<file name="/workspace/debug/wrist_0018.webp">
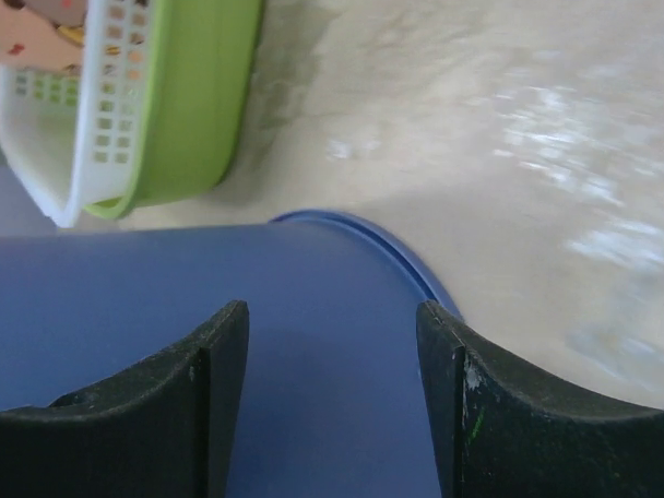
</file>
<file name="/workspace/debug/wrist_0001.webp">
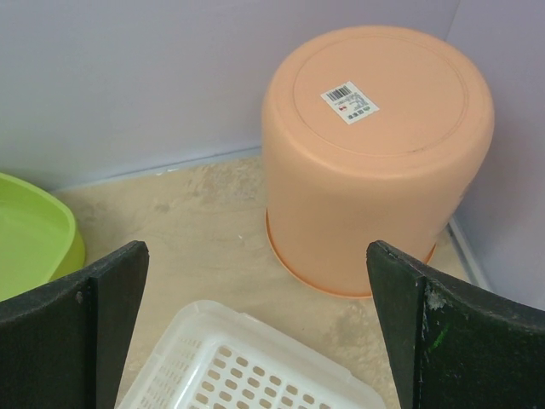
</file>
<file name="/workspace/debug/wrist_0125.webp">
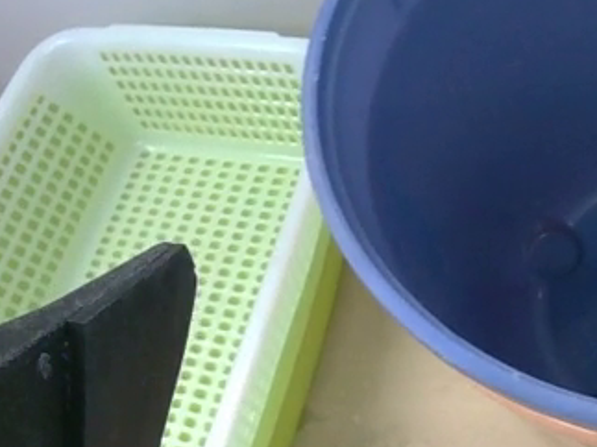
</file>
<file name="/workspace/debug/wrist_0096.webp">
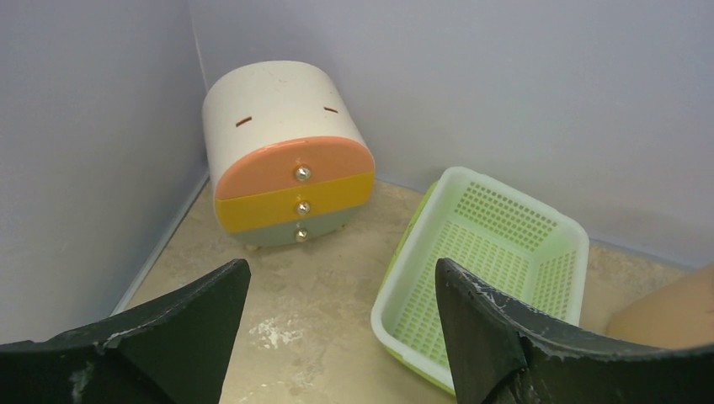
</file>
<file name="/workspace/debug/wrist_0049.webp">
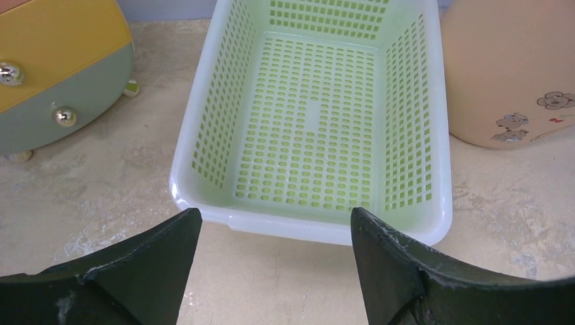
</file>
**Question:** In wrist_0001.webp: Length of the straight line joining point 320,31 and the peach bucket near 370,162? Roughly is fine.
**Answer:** Approximately 27 cm

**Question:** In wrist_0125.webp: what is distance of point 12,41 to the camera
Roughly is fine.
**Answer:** Approximately 67 cm

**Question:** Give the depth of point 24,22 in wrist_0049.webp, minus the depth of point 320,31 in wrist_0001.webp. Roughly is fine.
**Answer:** -24 cm

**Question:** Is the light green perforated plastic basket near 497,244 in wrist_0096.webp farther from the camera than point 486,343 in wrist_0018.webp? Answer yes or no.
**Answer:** Yes

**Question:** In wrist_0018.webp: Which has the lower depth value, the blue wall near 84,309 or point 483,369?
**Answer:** Point 483,369

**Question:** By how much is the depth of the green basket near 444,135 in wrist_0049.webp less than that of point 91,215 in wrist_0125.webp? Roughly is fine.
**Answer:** 36 cm

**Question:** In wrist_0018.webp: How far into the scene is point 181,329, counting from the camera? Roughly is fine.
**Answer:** Approximately 16 cm

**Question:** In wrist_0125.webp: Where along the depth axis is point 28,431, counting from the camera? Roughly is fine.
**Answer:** Approximately 10 cm

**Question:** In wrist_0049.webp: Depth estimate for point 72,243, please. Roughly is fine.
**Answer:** Approximately 34 cm

